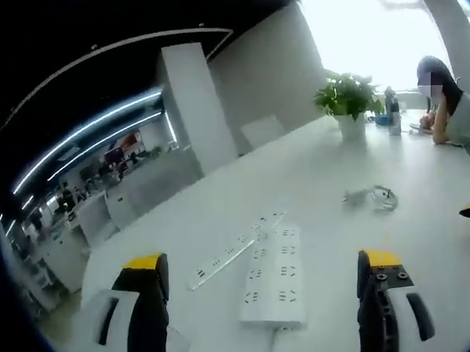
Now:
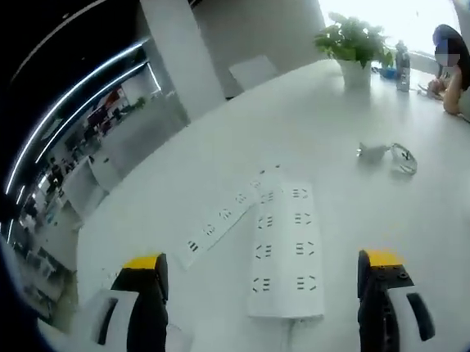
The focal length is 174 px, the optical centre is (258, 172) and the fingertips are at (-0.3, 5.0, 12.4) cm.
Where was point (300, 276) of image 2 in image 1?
[282, 291]
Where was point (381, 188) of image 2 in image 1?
[361, 225]
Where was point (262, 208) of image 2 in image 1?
[258, 244]
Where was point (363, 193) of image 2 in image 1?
[344, 231]
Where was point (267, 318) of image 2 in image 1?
[254, 324]
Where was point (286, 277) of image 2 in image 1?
[270, 291]
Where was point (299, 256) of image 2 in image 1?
[282, 276]
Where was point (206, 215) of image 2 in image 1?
[213, 251]
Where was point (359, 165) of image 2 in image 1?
[343, 210]
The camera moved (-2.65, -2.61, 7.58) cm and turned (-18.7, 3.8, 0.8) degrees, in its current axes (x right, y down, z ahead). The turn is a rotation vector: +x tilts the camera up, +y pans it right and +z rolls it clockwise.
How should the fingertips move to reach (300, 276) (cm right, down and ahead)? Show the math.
Same point in image 1: (282, 291)
Lens distortion: too large to triangulate
Estimated depth ≈ 16.7 cm
Right of the camera ≈ 4.7 cm
Down from the camera ≈ 11.7 cm
Offset = (right, down, depth) - fingertips = (4.7, 11.7, 16.7) - (-0.3, 5.0, 12.4) = (5.0, 6.7, 4.3) cm
Between the fingers? no
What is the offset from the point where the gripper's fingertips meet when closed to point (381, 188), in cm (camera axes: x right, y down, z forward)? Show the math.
Same point in image 1: (361, 225)
Lens distortion: too large to triangulate
Estimated depth ≈ 24.7 cm
Right of the camera ≈ 21.3 cm
Down from the camera ≈ 2.8 cm
Offset = (right, down, depth) - fingertips = (21.3, 2.8, 24.7) - (-0.3, 5.0, 12.4) = (21.6, -2.2, 12.3) cm
Between the fingers? no
